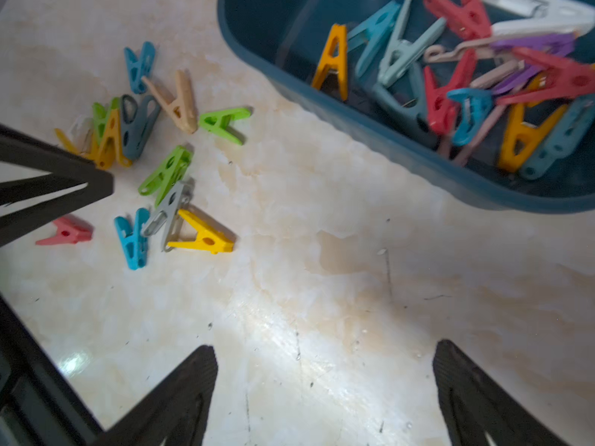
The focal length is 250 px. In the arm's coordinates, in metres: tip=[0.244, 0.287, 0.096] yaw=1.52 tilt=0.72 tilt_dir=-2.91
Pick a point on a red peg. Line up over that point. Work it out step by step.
Red peg: at (468, 21)
Where the gripper would land: (357, 322)
Offset right in the picture ≈ 0.084 m
Offset up in the picture ≈ 0.193 m
Picture right, in the arm's axes = (cos(yaw), sin(yaw)) = (cos(1.52), sin(1.52)) = (0.051, 0.999)
Picture up, in the arm's axes = (-sin(yaw), cos(yaw)) = (-0.999, 0.051)
Move = offset right × picture right + offset up × picture up = 0.084 × (0.051, 0.999) + 0.193 × (-0.999, 0.051) = (-0.189, 0.094) m
Target = tip + move = (0.244, 0.287) + (-0.189, 0.094) = (0.055, 0.381) m
Length of the move = √((-0.189)² + 0.094²) = 0.211 m
Already lined up (within 0.02 m)? 0.211 ≥ 0.02, so no
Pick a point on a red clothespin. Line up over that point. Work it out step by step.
Red clothespin: at (443, 108)
Where the gripper would land: (357, 322)
Offset right in the picture ≈ 0.061 m
Offset up in the picture ≈ 0.125 m
Picture right, in the arm's axes = (cos(yaw), sin(yaw)) = (cos(1.52), sin(1.52)) = (0.051, 0.999)
Picture up, in the arm's axes = (-sin(yaw), cos(yaw)) = (-0.999, 0.051)
Move = offset right × picture right + offset up × picture up = 0.061 × (0.051, 0.999) + 0.125 × (-0.999, 0.051) = (-0.122, 0.067) m
Target = tip + move = (0.244, 0.287) + (-0.122, 0.067) = (0.122, 0.354) m
Length of the move = √((-0.122)² + 0.067²) = 0.139 m
Already lined up (within 0.02 m)? 0.139 ≥ 0.02, so no
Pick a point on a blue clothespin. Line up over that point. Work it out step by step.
Blue clothespin: at (139, 65)
Where the gripper would land: (357, 322)
Offset right in the picture ≈ -0.209 m
Offset up in the picture ≈ 0.221 m
Picture right, in the arm's axes = (cos(yaw), sin(yaw)) = (cos(1.52), sin(1.52)) = (0.051, 0.999)
Picture up, in the arm's axes = (-sin(yaw), cos(yaw)) = (-0.999, 0.051)
Move = offset right × picture right + offset up × picture up = -0.209 × (0.051, 0.999) + 0.221 × (-0.999, 0.051) = (-0.231, -0.198) m
Target = tip + move = (0.244, 0.287) + (-0.231, -0.198) = (0.013, 0.089) m
Length of the move = √((-0.231)² + (-0.198)²) = 0.304 m
Already lined up (within 0.02 m)? 0.304 ≥ 0.02, so no
